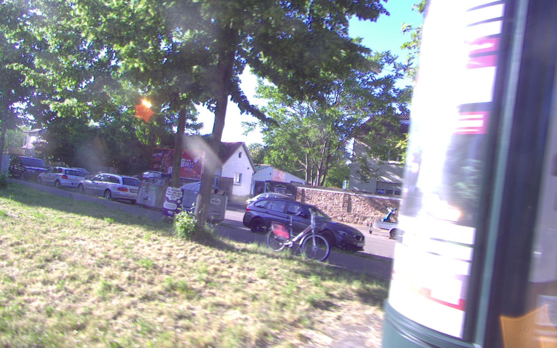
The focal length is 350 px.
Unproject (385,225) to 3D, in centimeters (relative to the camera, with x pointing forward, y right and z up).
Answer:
(1940, 593, -274)

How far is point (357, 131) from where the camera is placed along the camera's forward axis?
894 inches

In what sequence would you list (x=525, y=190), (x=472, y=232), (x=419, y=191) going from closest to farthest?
1. (x=525, y=190)
2. (x=472, y=232)
3. (x=419, y=191)

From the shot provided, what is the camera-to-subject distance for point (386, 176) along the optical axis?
93.6 ft

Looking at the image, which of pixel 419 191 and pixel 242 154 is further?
pixel 242 154

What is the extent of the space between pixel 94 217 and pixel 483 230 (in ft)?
32.2

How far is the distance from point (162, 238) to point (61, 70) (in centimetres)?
435

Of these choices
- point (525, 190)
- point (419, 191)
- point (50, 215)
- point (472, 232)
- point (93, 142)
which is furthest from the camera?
point (93, 142)

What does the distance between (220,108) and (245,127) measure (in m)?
19.3

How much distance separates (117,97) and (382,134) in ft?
69.5

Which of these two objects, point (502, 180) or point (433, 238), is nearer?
point (502, 180)

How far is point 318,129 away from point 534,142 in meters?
22.6

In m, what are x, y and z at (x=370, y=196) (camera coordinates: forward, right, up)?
(23.93, 6.25, -1.50)

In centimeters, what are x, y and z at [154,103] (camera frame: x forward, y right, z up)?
(726, -251, 137)

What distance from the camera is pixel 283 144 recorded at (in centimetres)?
2993

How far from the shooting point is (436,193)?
2791 millimetres

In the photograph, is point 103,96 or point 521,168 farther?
point 103,96

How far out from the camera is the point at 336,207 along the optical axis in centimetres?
2527

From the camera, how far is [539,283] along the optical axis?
2.40 metres

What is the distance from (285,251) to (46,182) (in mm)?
21526

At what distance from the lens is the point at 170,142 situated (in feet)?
129

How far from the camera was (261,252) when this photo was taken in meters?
7.71

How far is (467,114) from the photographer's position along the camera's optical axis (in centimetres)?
270
